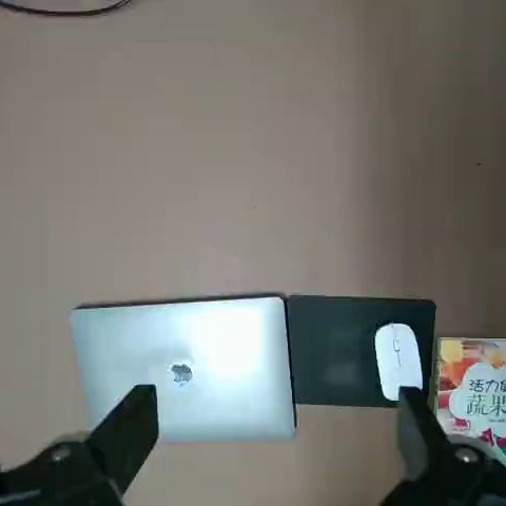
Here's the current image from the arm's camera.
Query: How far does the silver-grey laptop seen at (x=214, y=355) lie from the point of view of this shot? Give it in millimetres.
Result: The estimated depth of the silver-grey laptop seen at (x=214, y=355) from the camera is 577 mm.
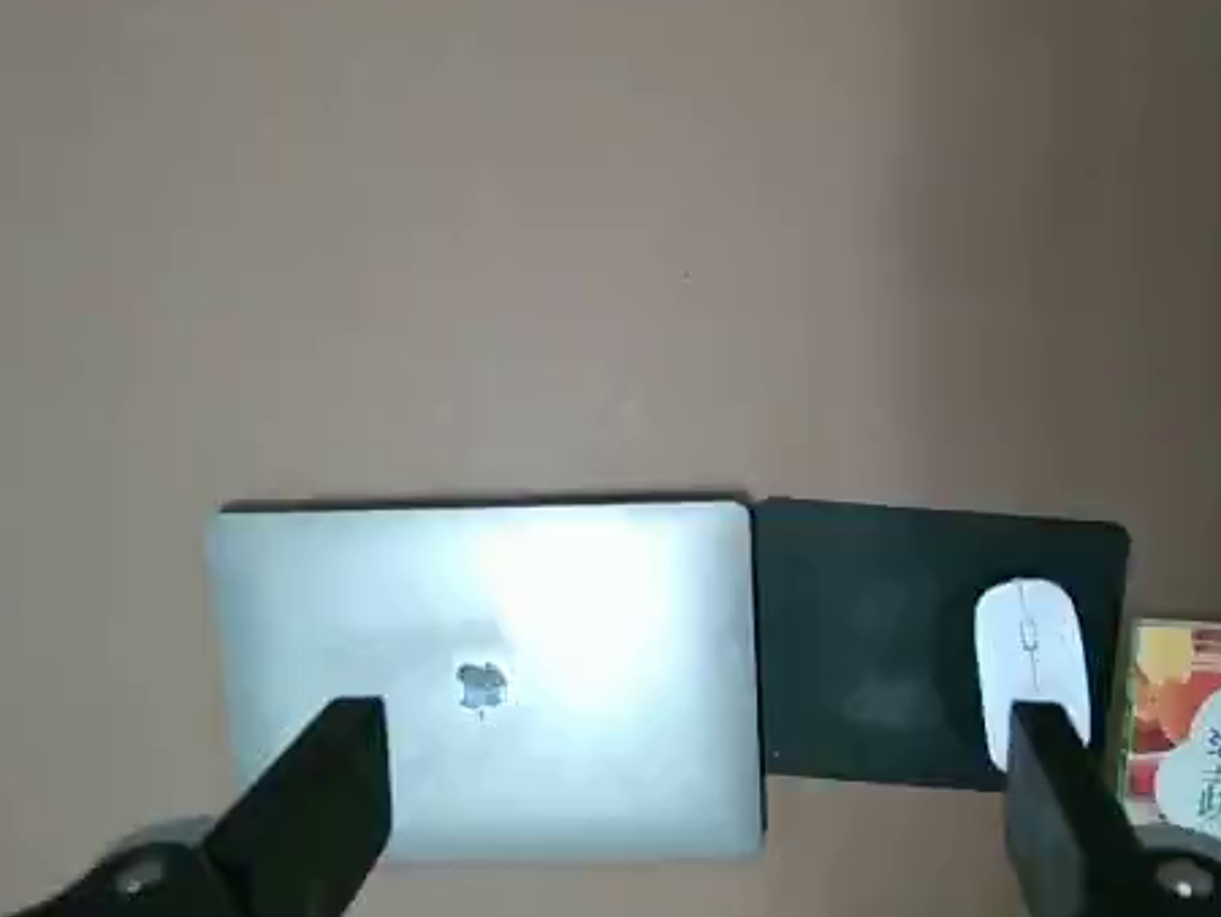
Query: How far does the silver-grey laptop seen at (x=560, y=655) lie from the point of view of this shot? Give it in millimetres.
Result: The estimated depth of the silver-grey laptop seen at (x=560, y=655) from the camera is 587 mm.
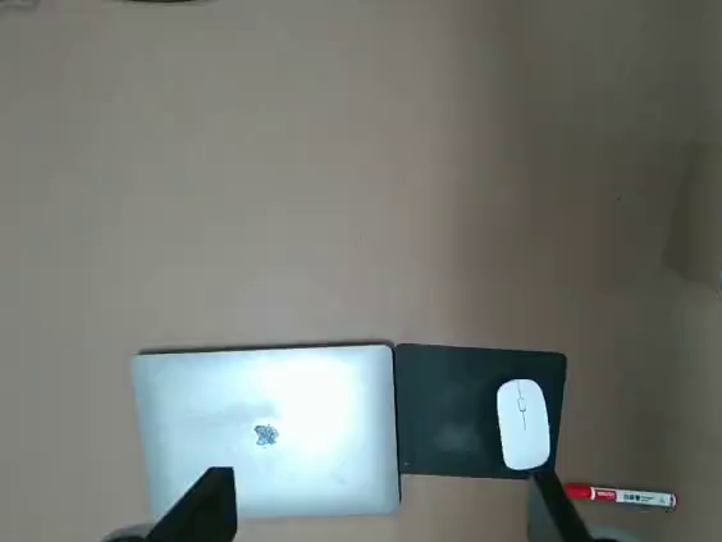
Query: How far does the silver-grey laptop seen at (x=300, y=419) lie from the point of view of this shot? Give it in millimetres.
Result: The estimated depth of the silver-grey laptop seen at (x=300, y=419) from the camera is 589 mm.
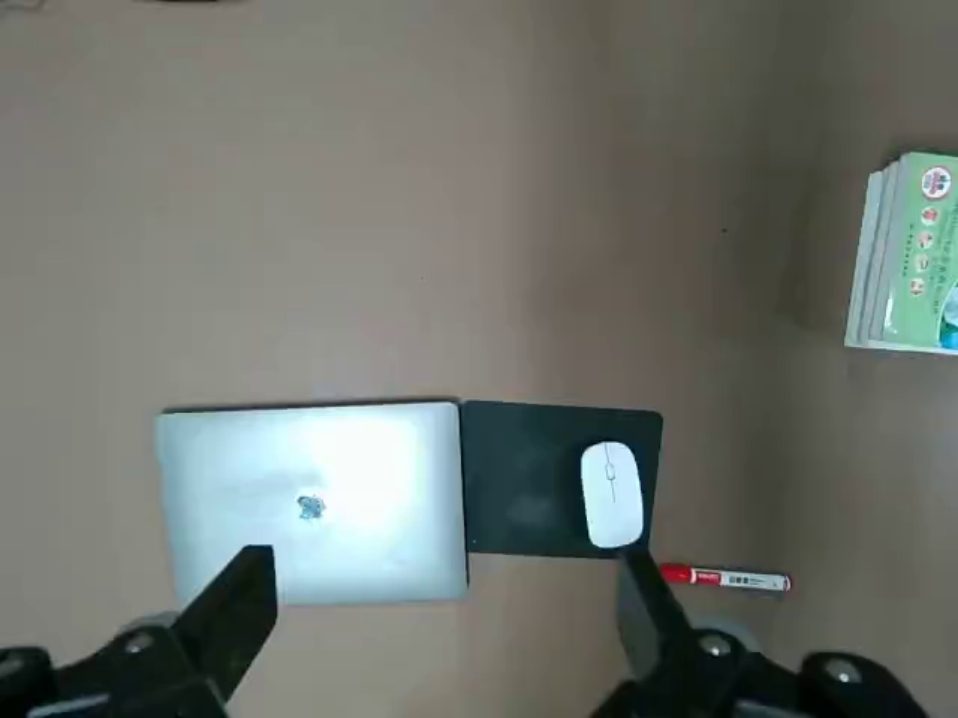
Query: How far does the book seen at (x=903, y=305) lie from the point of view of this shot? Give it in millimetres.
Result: The estimated depth of the book seen at (x=903, y=305) from the camera is 541 mm.
